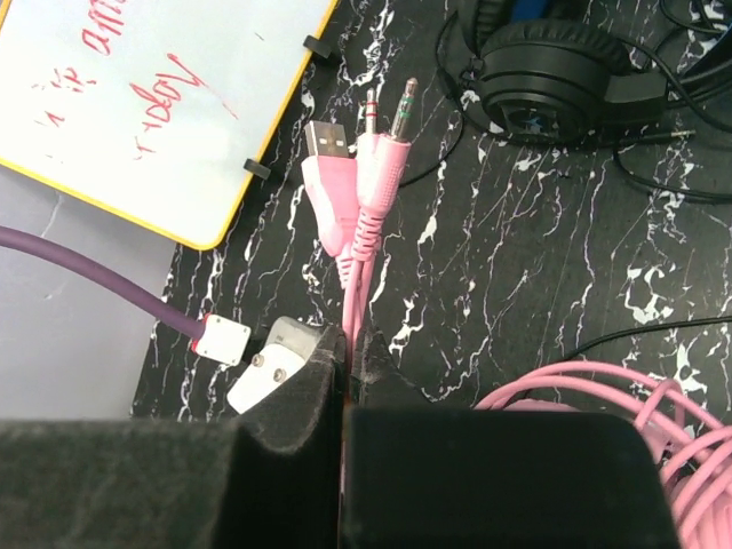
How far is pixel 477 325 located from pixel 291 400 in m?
0.340

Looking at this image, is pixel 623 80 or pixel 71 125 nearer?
pixel 623 80

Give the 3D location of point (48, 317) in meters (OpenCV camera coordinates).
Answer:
(-0.382, 0.052, 0.603)

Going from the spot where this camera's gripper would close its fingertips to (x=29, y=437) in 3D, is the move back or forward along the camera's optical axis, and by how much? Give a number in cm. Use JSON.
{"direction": "back", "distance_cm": 11.6}

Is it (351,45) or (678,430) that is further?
(351,45)

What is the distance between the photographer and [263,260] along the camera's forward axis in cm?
57.7

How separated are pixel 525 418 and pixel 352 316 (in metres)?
0.108

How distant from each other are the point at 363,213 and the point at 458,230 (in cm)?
31.4

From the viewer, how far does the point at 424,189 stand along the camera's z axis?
46.4 centimetres

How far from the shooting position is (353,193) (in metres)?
0.144

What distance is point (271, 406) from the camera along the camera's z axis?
8.6cm

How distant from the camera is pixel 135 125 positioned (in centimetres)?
53.9

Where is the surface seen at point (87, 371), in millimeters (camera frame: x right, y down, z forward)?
(-364, 127, 653)

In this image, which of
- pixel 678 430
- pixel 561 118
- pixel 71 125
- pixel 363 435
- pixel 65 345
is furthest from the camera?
pixel 65 345

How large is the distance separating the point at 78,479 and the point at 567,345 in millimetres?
377

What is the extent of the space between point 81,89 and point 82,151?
63 mm

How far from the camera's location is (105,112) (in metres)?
0.530

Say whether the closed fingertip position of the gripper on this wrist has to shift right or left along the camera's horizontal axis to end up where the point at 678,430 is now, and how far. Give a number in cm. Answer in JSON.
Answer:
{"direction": "right", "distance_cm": 13.3}

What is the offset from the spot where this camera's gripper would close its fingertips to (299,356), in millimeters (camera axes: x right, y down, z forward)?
(-22, 13, 46)

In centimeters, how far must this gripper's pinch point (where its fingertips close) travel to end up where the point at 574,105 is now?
26.0

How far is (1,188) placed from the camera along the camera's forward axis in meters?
0.541

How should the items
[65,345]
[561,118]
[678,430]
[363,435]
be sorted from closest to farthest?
[363,435], [678,430], [561,118], [65,345]

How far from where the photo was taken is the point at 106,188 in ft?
1.799

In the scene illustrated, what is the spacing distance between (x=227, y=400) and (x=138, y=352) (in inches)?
8.11

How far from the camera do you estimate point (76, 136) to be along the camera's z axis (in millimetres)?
529

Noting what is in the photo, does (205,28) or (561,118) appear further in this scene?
(205,28)

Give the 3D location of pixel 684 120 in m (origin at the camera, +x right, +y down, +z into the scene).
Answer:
(0.227, -0.110, 0.345)
